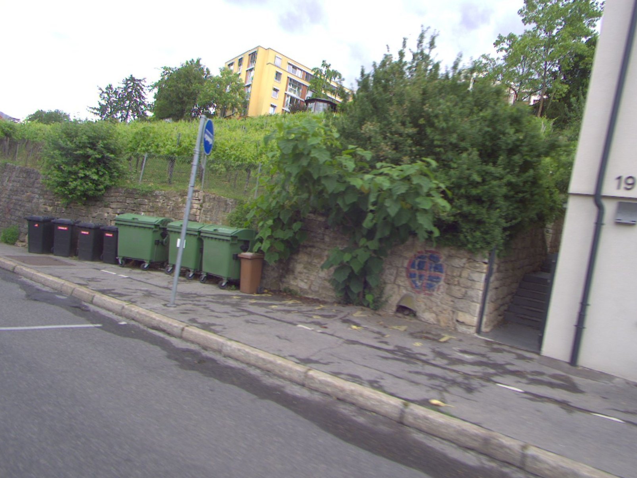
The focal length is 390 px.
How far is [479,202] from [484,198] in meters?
0.21

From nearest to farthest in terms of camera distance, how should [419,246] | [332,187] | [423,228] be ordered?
[423,228] < [332,187] < [419,246]

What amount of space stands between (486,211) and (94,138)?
11537 millimetres

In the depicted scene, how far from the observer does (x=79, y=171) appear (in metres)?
12.4

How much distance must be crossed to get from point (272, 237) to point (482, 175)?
4864mm

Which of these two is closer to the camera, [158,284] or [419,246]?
[419,246]

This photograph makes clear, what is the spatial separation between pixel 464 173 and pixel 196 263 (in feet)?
22.8

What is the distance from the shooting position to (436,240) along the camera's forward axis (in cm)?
677

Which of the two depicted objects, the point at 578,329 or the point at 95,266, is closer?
the point at 578,329

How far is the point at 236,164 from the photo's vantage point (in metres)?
13.3

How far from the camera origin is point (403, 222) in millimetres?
6129

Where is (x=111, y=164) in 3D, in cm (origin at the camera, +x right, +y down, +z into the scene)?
(-643, -223, 1283)

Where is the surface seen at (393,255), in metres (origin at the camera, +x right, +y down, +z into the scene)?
(1.61, 0.34, 8.31)

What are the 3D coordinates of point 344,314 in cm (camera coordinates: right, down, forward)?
(53, 147, 788)

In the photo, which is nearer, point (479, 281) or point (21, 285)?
point (479, 281)

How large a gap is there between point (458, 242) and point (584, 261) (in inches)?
84.9

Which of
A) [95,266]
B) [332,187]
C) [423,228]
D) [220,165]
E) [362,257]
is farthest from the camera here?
[220,165]

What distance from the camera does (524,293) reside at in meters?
9.15

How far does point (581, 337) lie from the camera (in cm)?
584

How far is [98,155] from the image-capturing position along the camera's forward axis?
41.0ft

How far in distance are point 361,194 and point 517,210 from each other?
9.90 ft

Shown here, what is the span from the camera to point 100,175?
498 inches

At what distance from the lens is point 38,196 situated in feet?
44.1
